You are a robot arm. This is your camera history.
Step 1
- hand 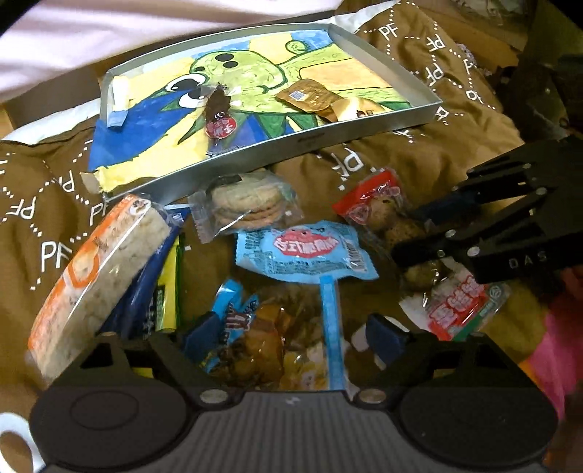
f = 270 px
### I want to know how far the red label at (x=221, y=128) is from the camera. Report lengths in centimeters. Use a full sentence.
The red label at (x=221, y=128) lies at roughly 22.8 cm from the camera.

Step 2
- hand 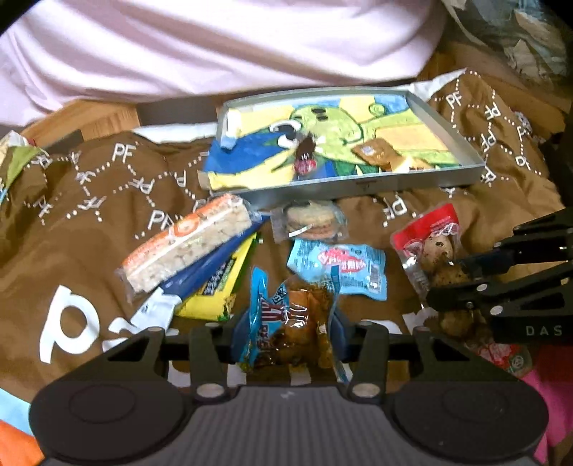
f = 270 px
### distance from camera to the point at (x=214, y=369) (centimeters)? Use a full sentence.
Along the camera's viewing axis, the point at (x=214, y=369) is 6.8 cm out.

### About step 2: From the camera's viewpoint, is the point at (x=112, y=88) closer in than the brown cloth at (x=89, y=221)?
No

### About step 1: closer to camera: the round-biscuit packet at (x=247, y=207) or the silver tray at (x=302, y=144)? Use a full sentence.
Between the round-biscuit packet at (x=247, y=207) and the silver tray at (x=302, y=144), the one closer to the camera is the round-biscuit packet.

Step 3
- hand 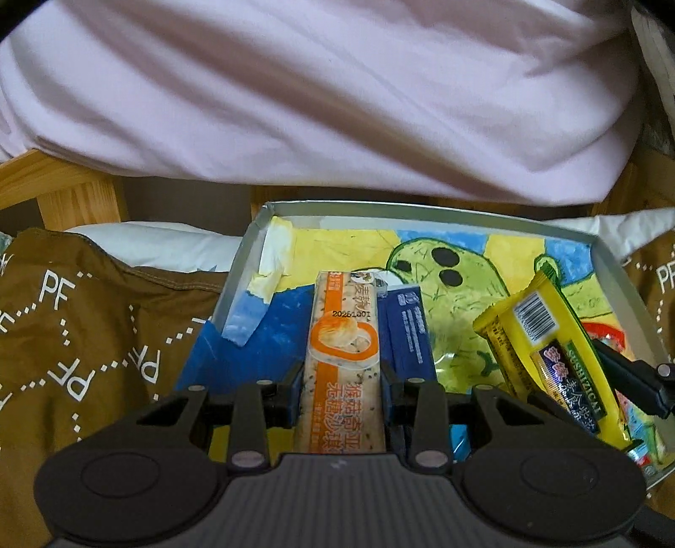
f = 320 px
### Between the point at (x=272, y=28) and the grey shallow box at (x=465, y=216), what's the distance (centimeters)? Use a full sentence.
The grey shallow box at (x=465, y=216) lies at a distance from the point at (x=272, y=28) of about 23.4 cm.

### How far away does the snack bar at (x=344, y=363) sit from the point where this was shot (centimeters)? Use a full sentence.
Along the camera's viewing axis, the snack bar at (x=344, y=363) is 13.3 cm out.

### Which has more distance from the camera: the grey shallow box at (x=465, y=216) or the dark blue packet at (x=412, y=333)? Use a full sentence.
When the dark blue packet at (x=412, y=333) and the grey shallow box at (x=465, y=216) are compared by camera distance, the farther is the grey shallow box.

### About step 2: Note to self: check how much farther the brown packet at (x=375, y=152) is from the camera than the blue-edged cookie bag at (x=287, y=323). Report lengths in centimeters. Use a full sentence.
The extra depth of the brown packet at (x=375, y=152) over the blue-edged cookie bag at (x=287, y=323) is 18.5 cm.

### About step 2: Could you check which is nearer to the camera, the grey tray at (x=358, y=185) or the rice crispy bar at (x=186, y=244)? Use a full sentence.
In the depth comparison of the grey tray at (x=358, y=185) and the rice crispy bar at (x=186, y=244), the closer one is the rice crispy bar.

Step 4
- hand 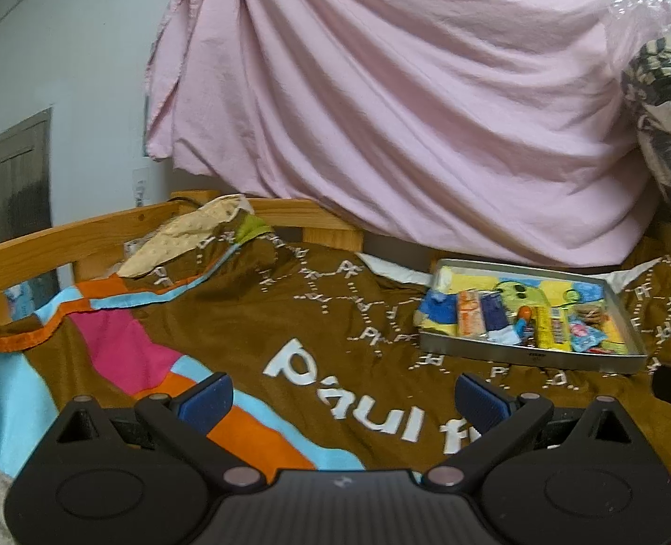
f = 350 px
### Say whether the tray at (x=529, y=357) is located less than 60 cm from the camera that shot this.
Yes

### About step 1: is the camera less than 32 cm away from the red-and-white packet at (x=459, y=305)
Yes

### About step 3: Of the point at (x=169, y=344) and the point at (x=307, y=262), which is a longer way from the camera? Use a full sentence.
Between the point at (x=169, y=344) and the point at (x=307, y=262), the object deeper in the scene is the point at (x=307, y=262).

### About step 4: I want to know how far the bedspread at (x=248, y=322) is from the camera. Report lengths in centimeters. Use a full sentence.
Relative to the camera, the bedspread at (x=248, y=322) sits at a depth of 40.8 cm.

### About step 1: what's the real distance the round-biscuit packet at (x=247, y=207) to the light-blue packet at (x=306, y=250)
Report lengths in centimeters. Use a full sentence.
The round-biscuit packet at (x=247, y=207) and the light-blue packet at (x=306, y=250) sit about 4.8 cm from each other.

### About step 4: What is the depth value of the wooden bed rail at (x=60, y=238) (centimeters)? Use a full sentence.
From the lens, the wooden bed rail at (x=60, y=238) is about 38.4 cm away.

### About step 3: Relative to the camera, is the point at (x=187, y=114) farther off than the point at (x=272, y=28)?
Yes

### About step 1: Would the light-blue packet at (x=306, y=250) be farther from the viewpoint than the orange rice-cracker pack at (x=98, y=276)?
Yes

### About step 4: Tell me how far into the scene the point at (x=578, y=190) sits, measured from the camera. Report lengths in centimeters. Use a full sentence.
Looking through the camera, the point at (x=578, y=190) is about 60.9 cm away.

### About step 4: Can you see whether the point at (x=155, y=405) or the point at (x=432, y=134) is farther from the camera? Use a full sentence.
Comparing the point at (x=155, y=405) with the point at (x=432, y=134), the object at greater depth is the point at (x=432, y=134).

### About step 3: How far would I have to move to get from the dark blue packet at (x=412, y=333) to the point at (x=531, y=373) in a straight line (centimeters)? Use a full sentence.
The dark blue packet at (x=412, y=333) and the point at (x=531, y=373) sit about 8.1 cm from each other.

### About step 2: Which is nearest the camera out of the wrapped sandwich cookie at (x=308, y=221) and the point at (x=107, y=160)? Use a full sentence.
Checking the wrapped sandwich cookie at (x=308, y=221) against the point at (x=107, y=160), the one with less depth is the wrapped sandwich cookie at (x=308, y=221).

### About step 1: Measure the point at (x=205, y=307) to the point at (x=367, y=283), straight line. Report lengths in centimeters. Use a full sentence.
Measured point to point, the point at (x=205, y=307) and the point at (x=367, y=283) are 11.0 cm apart.

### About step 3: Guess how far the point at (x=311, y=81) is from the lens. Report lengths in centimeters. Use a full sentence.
The depth of the point at (x=311, y=81) is 19.3 cm.

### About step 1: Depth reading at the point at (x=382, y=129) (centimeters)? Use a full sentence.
The point at (x=382, y=129) appears at a camera distance of 24.7 cm.

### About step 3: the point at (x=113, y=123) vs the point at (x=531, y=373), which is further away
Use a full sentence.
Comparing the point at (x=531, y=373) and the point at (x=113, y=123), the more distant object is the point at (x=113, y=123).

